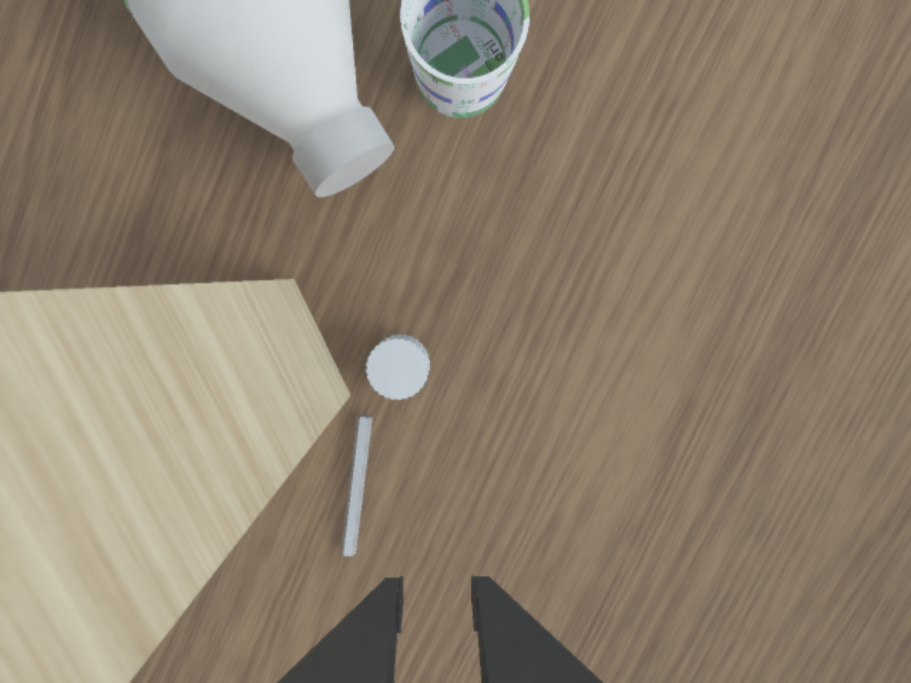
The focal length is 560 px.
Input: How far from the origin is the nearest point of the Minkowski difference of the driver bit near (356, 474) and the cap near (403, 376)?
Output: approx. 0.5 inches
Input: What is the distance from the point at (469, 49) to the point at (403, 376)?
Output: approx. 4.8 inches
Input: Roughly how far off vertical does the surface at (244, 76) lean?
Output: approx. 48 degrees
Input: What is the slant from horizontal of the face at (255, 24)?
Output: approx. 28 degrees
